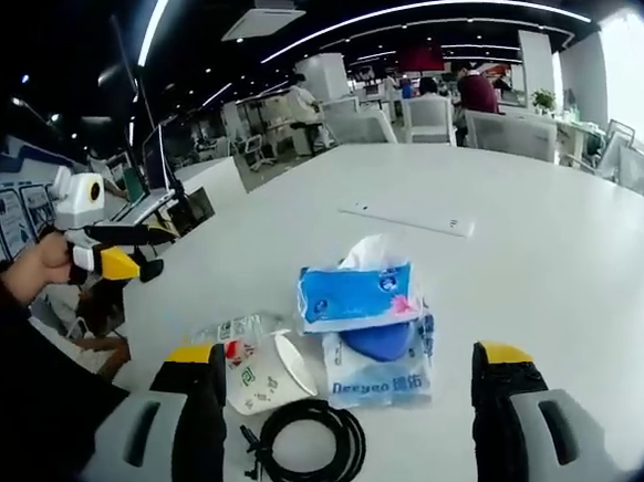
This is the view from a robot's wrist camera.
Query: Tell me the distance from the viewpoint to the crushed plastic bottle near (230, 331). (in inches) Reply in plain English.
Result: Relative to the camera, the crushed plastic bottle near (230, 331) sits at a depth of 10.4 inches.
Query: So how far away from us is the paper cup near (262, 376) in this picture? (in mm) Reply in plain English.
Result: In this image, the depth of the paper cup near (262, 376) is roughly 193 millimeters.
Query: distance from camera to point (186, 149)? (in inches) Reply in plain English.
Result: Measured from the camera, point (186, 149) is 171.8 inches away.
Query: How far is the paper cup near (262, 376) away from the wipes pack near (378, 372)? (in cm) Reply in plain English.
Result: The distance separating the paper cup near (262, 376) and the wipes pack near (378, 372) is roughly 12.2 centimeters.
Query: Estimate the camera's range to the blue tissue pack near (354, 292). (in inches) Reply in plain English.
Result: From where the picture was taken, the blue tissue pack near (354, 292) is about 10.2 inches away.
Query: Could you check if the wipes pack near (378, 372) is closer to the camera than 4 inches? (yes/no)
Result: no
